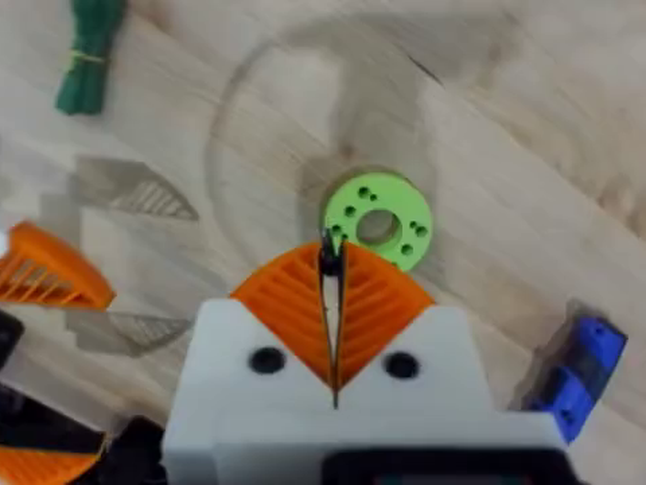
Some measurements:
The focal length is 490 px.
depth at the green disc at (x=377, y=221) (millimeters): 414
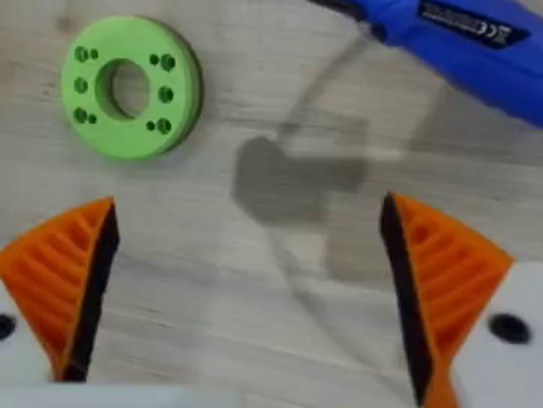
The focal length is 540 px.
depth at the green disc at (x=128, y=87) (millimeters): 349
